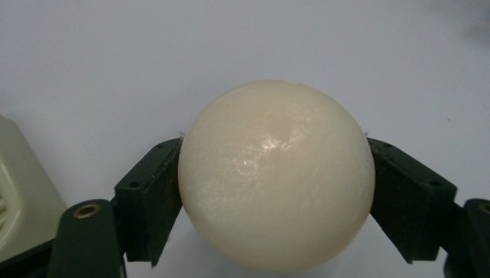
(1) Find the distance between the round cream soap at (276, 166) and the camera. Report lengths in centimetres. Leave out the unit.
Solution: 7.0
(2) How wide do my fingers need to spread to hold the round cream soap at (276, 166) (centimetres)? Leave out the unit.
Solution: 5.9
